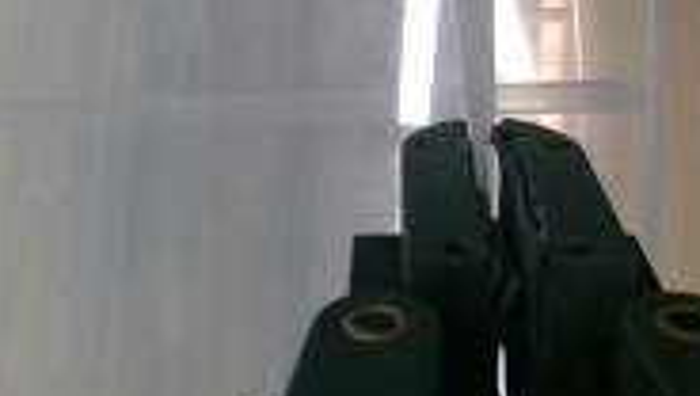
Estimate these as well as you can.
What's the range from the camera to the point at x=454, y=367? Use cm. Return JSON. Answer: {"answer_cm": 8.4}
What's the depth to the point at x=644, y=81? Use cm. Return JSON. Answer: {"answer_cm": 26.1}
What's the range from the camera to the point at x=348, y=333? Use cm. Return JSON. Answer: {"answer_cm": 7.3}
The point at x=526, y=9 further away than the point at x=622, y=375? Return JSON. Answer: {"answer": true}
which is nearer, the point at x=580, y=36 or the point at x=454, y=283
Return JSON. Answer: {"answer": "point at x=454, y=283"}
